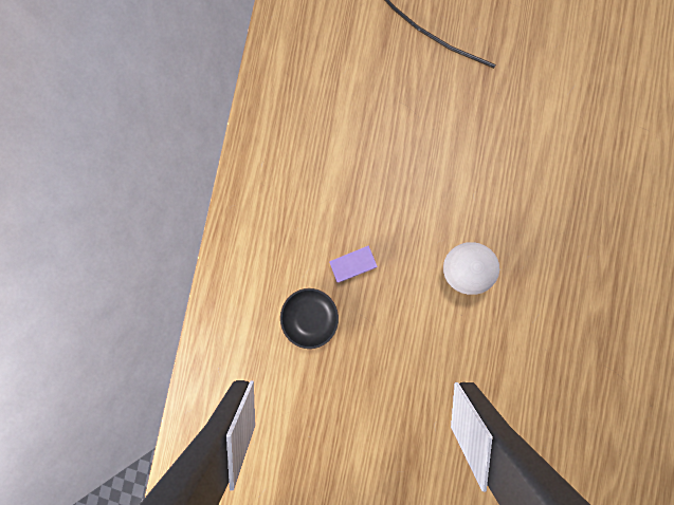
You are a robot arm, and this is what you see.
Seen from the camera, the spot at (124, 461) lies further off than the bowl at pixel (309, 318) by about 38.4 cm.
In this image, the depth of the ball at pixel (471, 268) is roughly 37.2 cm.
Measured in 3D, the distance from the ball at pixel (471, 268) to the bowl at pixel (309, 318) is 21.4 cm.
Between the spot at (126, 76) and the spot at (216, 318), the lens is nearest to the spot at (216, 318).
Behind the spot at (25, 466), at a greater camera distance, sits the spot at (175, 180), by 24.3 cm.
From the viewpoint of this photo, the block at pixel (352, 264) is 43.9 cm away.
